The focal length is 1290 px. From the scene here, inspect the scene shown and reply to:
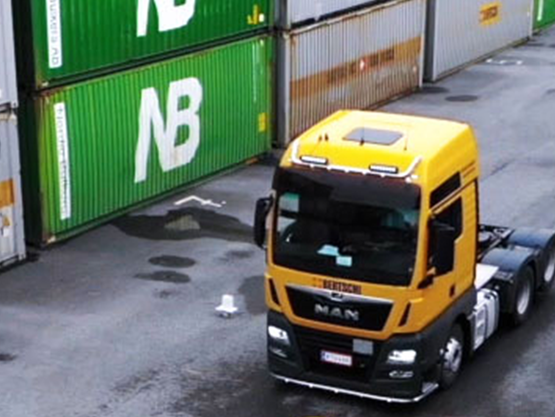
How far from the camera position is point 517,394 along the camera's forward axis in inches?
631

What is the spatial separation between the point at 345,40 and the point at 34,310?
12.8m

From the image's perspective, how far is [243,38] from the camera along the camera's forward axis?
26019mm

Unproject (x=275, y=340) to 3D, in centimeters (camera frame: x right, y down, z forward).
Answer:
(-3, 158, 1549)

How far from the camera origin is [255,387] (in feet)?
53.5

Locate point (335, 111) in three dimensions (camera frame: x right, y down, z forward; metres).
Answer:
(1.36, -2.26, 30.16)

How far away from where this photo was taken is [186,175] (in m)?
25.1

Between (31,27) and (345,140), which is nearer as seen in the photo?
(345,140)

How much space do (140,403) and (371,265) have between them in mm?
3579

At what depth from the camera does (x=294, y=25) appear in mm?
27221

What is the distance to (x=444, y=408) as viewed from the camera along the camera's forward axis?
1570 centimetres

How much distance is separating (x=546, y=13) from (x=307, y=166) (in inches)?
1180

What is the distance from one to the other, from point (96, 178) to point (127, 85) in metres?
1.73

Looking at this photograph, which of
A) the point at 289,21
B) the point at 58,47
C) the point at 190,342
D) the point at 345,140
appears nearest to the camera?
the point at 345,140

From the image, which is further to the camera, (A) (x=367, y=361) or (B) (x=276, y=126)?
(B) (x=276, y=126)

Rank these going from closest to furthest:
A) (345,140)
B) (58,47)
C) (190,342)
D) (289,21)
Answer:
(345,140)
(190,342)
(58,47)
(289,21)

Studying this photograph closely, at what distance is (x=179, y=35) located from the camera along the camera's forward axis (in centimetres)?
2401

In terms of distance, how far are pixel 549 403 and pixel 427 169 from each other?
362 centimetres

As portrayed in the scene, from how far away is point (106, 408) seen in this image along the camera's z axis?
15.9 m

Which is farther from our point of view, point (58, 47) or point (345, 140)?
point (58, 47)

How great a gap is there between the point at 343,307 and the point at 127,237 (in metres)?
8.33

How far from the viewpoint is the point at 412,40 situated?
33250 millimetres

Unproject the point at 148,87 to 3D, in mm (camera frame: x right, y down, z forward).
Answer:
(-2312, -2170, 23319)
